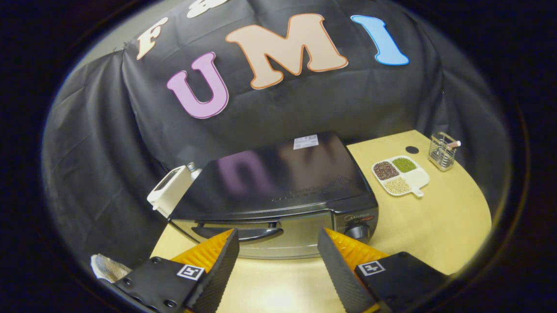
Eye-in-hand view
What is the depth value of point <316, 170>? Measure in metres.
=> 0.228 metres
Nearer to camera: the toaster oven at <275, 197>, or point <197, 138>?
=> The toaster oven at <275, 197>
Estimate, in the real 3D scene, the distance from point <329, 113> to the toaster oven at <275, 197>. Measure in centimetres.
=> 49.8 centimetres
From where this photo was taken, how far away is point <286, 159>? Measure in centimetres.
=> 28.6 centimetres
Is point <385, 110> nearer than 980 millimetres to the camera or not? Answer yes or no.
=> Yes
